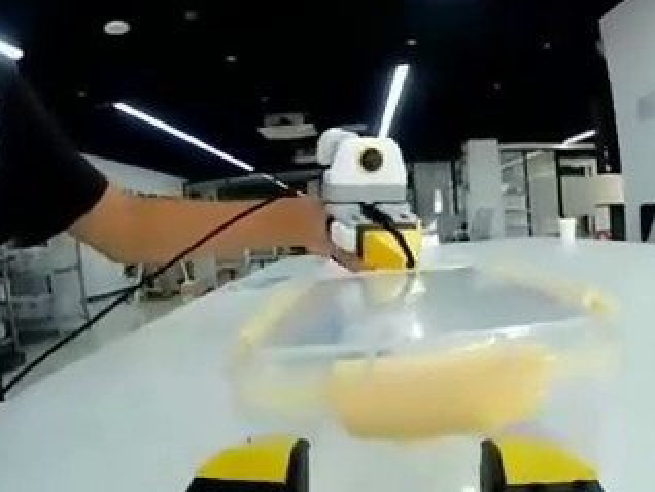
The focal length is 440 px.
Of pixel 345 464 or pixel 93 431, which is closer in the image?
pixel 345 464

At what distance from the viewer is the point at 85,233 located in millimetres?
445

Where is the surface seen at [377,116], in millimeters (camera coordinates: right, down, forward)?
(656, -1773, 5722)

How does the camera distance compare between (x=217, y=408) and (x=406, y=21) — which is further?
(x=406, y=21)

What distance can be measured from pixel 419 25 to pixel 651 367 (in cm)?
400.7

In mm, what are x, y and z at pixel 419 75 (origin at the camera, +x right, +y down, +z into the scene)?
(994, -1959, 4608)

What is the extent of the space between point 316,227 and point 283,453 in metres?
0.38

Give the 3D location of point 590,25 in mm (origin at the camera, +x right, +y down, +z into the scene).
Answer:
(2370, -2123, 3148)

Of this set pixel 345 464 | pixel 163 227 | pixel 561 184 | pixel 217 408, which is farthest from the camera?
pixel 561 184

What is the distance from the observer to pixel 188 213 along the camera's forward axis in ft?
1.56

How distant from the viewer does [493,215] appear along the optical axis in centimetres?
572.4

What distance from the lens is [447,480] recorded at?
6.79 inches

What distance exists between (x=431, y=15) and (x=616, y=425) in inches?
154.92

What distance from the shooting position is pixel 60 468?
0.20 metres

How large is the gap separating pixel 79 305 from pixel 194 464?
5.52 m

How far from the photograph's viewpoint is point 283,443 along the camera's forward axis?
103 millimetres

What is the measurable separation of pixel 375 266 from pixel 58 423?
275 mm

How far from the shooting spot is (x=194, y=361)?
41.5cm

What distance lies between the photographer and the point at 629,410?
193 mm

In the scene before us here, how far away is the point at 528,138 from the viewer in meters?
5.49

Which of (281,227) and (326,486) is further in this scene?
(281,227)

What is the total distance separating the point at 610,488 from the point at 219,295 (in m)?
0.81

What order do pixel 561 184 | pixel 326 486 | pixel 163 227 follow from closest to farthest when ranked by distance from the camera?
pixel 326 486, pixel 163 227, pixel 561 184
